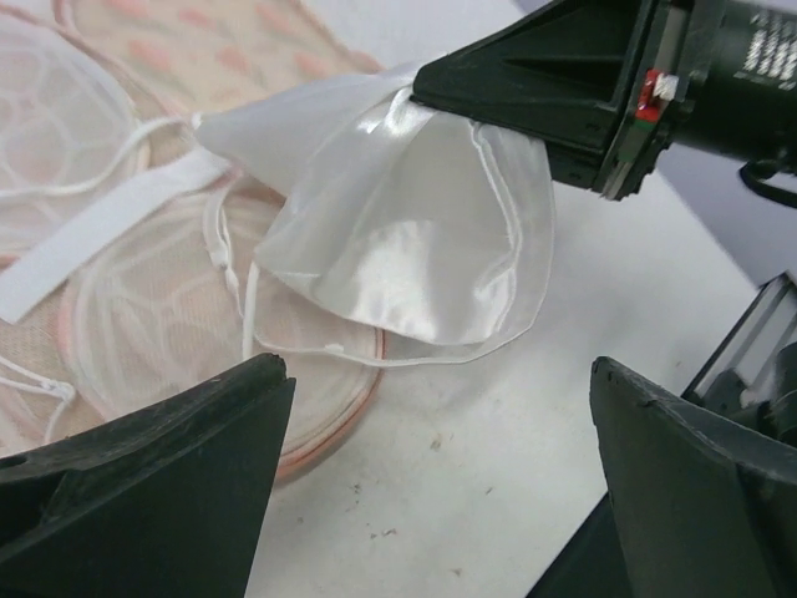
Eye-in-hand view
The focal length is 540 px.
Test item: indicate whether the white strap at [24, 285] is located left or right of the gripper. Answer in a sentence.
Relative to my fingers, the white strap at [24, 285] is on my left.
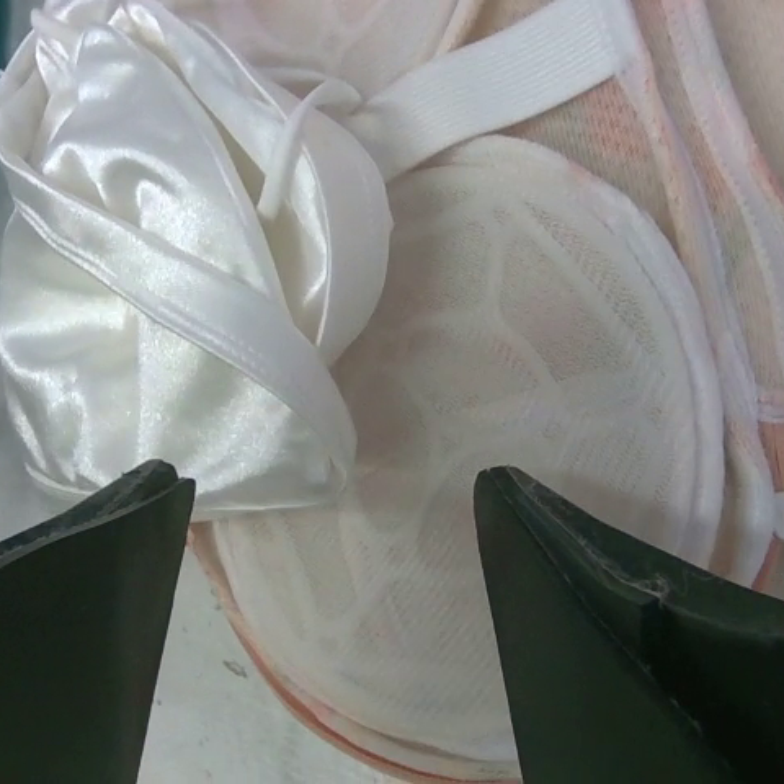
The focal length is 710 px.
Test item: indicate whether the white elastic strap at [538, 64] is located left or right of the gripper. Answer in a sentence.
Relative to my fingers, the white elastic strap at [538, 64] is on my right.
